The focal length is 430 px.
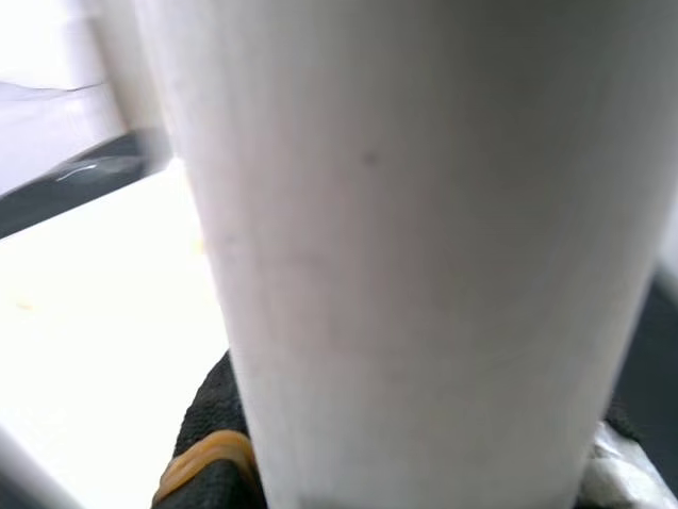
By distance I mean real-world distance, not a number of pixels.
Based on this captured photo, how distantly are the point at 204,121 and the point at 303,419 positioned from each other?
42 mm

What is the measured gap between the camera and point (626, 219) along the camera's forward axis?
50 mm

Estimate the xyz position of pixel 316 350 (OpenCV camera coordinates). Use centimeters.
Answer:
(-0.3, 1.2, 5.5)

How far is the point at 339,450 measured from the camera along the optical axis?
6.2cm

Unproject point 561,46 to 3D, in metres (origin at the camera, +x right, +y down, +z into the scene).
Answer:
(0.020, -0.019, 0.039)

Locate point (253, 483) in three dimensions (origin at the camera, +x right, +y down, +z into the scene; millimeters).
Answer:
(-13, 36, 67)

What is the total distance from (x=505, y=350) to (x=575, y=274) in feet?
0.040

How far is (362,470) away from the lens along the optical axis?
0.063 m

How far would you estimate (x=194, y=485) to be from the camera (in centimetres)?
6.4

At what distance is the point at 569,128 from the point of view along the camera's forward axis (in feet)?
0.138

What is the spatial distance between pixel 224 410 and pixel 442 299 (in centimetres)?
4.3

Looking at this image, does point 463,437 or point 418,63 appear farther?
point 463,437

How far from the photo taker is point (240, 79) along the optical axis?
4.5 centimetres

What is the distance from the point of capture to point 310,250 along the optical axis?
49 mm

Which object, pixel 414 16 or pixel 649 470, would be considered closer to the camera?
pixel 414 16

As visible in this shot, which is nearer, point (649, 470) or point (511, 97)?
point (511, 97)

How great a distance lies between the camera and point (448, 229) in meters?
0.046

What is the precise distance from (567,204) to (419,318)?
0.067 ft

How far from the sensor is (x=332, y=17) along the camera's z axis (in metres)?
0.040
